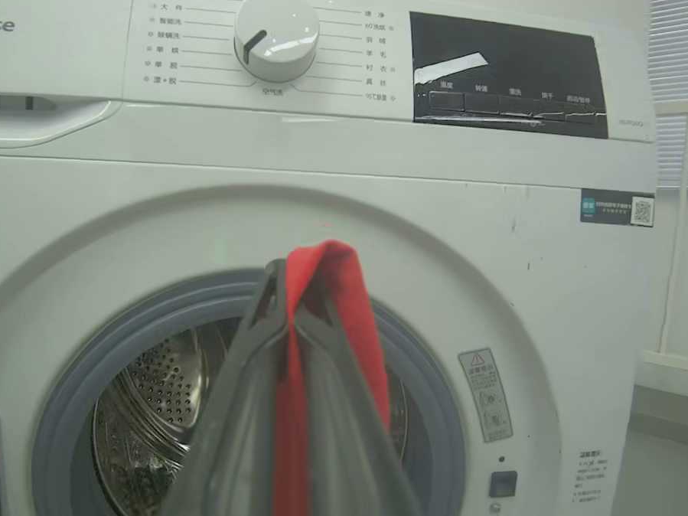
So is the surface at [409, 364] further from the camera than 8 in, would you say? (Y/N) Answer: Y
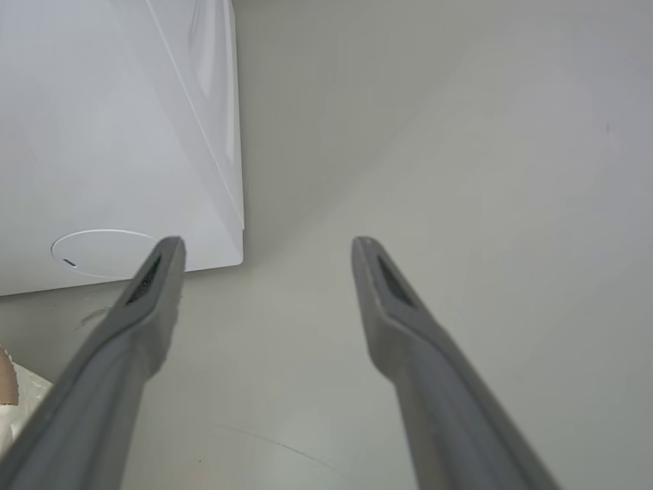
So is the surface at [101, 189] further from the camera than 5 in, would you say? (Y/N) Answer: Y
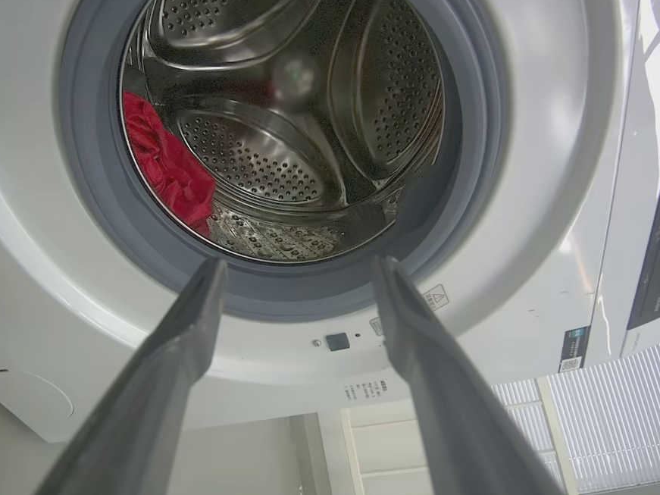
So is the surface at [367, 324] further from the camera than 6.8 in, would you say? (Y/N) Answer: Y
